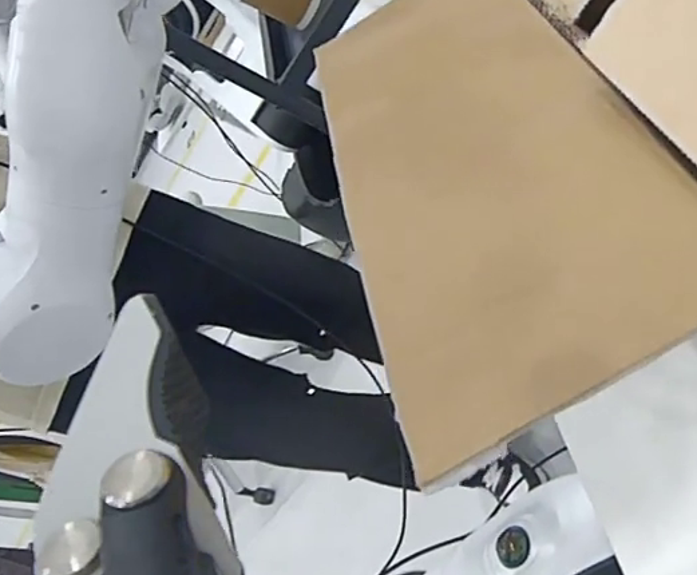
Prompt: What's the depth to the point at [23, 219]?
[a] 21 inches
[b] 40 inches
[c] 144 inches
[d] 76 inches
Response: a

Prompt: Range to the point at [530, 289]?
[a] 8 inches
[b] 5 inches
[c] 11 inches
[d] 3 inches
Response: a

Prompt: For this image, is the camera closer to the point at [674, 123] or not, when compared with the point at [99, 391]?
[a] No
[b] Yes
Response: a

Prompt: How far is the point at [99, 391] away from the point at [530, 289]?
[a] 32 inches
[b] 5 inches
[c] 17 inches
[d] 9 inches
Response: b

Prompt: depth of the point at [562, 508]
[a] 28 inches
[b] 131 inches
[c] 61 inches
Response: a

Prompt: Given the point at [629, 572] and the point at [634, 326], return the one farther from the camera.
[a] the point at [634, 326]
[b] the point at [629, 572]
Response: b

